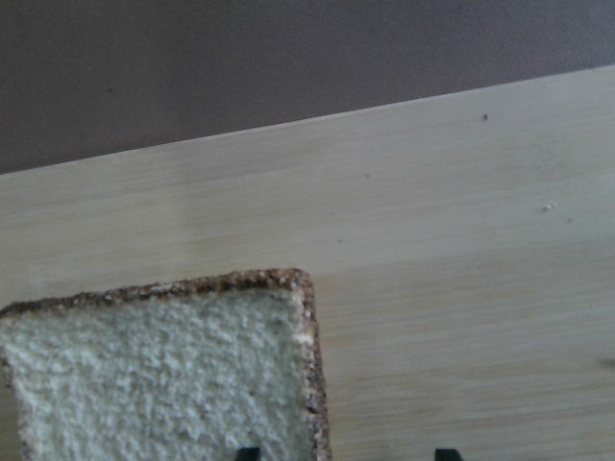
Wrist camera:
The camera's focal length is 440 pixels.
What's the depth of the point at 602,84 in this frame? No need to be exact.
15 centimeters.

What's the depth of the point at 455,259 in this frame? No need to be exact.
15 centimeters.

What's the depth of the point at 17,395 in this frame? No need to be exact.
15 centimeters.

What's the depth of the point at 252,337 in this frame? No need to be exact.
15 centimeters.

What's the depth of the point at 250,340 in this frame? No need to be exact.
15 centimeters.

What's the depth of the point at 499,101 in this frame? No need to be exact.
15 centimeters.

